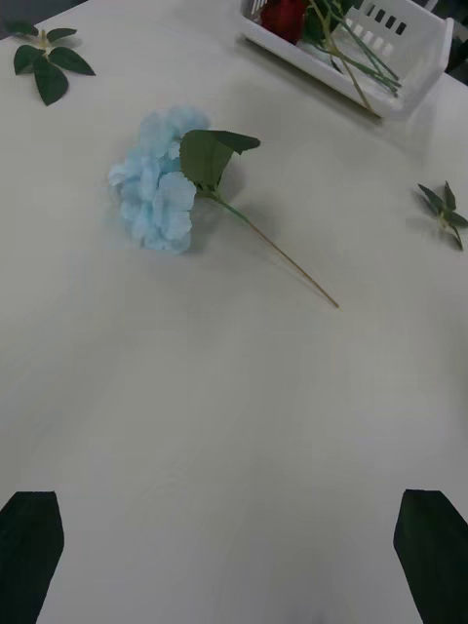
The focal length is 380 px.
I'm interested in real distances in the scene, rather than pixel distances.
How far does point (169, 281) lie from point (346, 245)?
0.25 meters

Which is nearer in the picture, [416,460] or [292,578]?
[292,578]

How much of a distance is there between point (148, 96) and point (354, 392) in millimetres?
470

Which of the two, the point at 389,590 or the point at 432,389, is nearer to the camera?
the point at 389,590

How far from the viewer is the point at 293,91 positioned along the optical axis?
25.82 inches

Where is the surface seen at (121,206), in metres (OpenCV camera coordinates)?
(-0.120, -0.116, 0.415)

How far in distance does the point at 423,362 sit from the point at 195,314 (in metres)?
0.27

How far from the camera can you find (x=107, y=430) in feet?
0.99

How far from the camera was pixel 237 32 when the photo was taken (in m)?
0.70

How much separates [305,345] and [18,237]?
302 mm

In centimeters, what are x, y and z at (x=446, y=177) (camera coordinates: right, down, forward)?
(38.0, -23.9, 67.3)

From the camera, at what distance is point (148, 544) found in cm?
27.3

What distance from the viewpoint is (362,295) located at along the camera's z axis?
0.46m

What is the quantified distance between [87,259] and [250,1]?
0.62 m

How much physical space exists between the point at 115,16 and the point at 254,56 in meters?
0.24

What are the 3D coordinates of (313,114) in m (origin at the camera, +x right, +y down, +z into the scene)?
(0.136, -0.332, 0.636)

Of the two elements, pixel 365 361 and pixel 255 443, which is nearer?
pixel 255 443

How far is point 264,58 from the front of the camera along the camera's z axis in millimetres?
682

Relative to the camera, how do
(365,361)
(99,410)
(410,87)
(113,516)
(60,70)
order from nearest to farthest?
1. (113,516)
2. (99,410)
3. (365,361)
4. (60,70)
5. (410,87)

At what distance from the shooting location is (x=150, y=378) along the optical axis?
1.094 feet

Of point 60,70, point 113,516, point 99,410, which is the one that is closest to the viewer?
point 113,516

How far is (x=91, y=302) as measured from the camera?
1.149ft

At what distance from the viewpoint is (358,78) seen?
2.429ft
